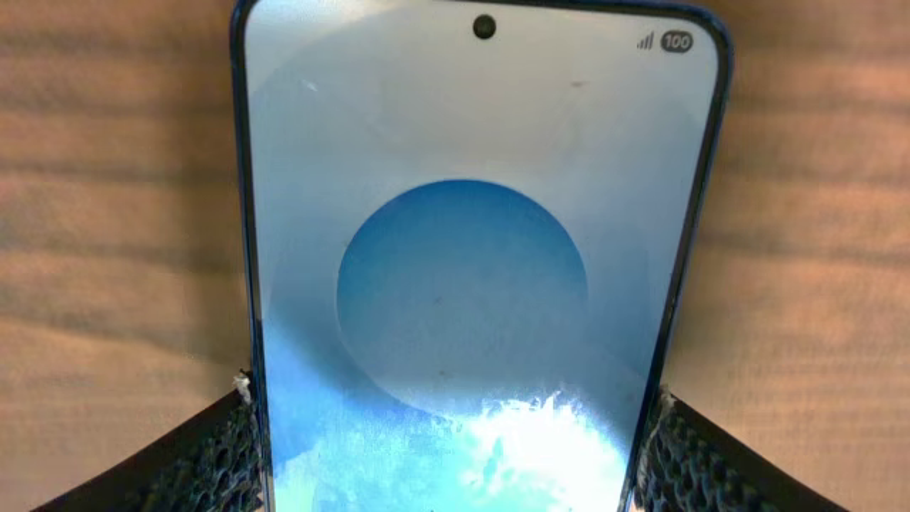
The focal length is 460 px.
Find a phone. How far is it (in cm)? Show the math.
Pixel: (478, 135)
Opposite edges: (248, 256), (686, 256)
Size in pixels = 686 - 248 = 438 px
Real size ≈ 7.0 cm
Distance = focal length × real size / size in pixels = 460 × 7.0 / 438 = 7.4 cm
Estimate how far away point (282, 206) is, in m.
0.070
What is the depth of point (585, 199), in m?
0.070
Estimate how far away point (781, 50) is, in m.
0.075
